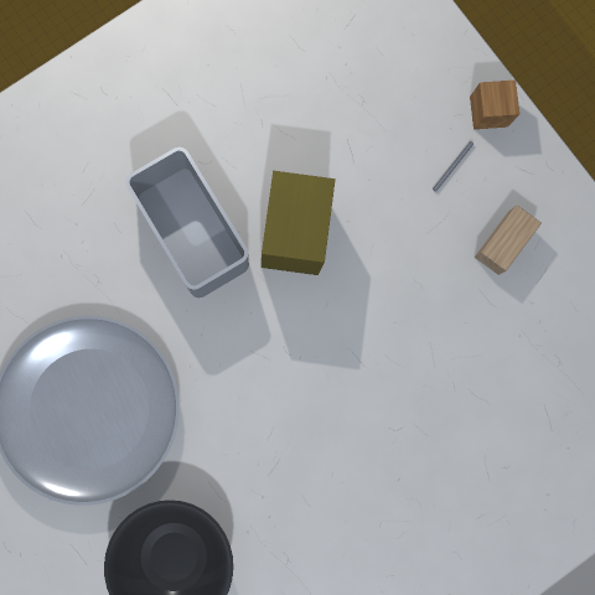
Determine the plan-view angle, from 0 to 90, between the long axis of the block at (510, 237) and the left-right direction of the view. 53°
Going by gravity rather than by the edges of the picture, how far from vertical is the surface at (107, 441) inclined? 90°
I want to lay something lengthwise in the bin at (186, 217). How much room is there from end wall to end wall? 4.7 in
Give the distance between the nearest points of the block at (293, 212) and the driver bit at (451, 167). 4.2 in
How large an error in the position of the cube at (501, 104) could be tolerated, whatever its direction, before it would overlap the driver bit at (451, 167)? 0.5 in
